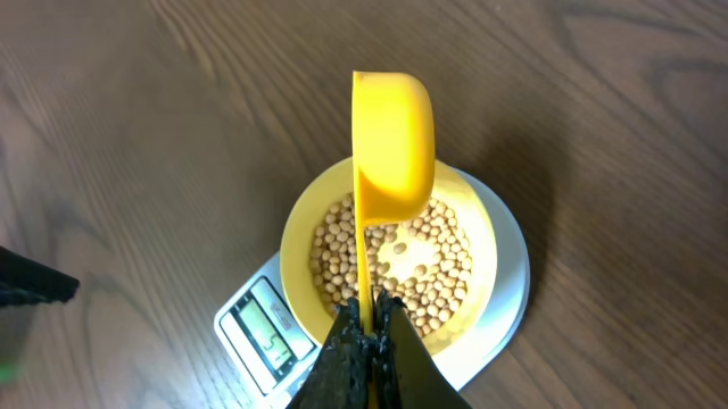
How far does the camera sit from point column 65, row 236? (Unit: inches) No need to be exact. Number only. 14
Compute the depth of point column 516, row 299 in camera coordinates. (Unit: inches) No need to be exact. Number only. 9
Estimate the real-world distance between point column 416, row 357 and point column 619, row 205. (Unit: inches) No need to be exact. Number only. 10
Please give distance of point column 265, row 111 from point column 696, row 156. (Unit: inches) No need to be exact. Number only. 13
